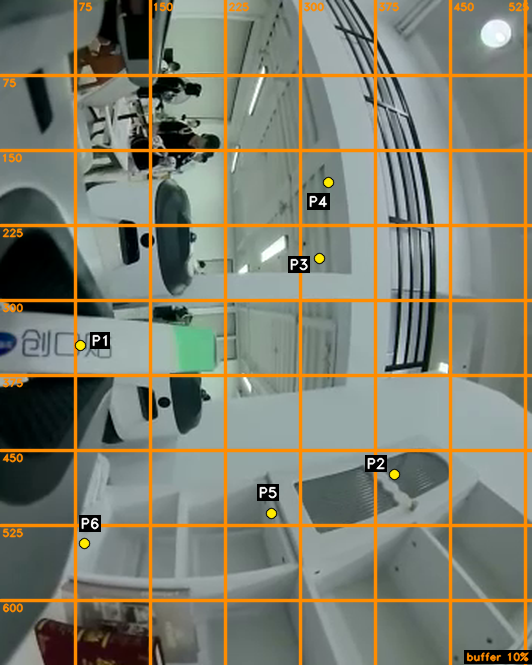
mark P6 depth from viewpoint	30.9 cm
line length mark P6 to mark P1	66.8 cm
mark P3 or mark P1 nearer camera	mark P1
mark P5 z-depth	51.5 cm
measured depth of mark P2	61.4 cm
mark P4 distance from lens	251.6 cm
